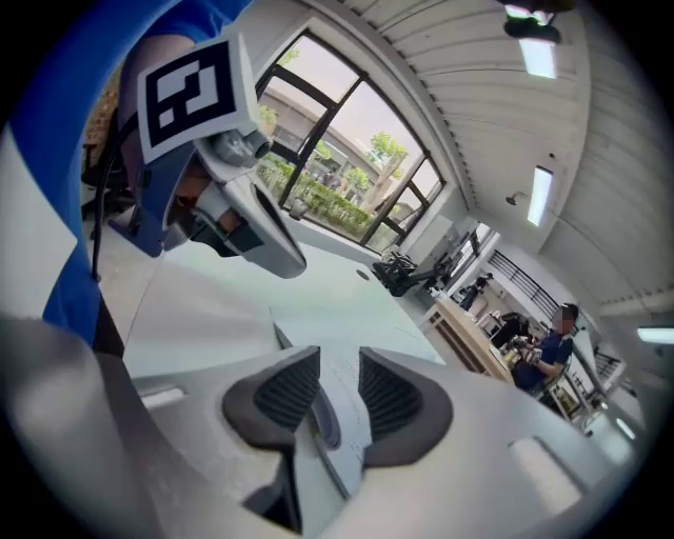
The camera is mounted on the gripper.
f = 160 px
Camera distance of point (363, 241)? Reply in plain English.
The range from the camera to point (363, 241) is 305.9 centimeters.

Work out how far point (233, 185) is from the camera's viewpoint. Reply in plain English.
From where the picture was taken, point (233, 185) is about 9.2 centimeters away.

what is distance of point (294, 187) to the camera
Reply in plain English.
From the viewpoint of this photo, point (294, 187) is 207.0 centimeters away.

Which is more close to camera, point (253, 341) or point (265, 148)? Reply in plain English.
Comparing point (253, 341) with point (265, 148), the nearer to the camera is point (265, 148).

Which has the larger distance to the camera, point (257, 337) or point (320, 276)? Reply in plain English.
Out of point (257, 337) and point (320, 276), the one further from the camera is point (320, 276).

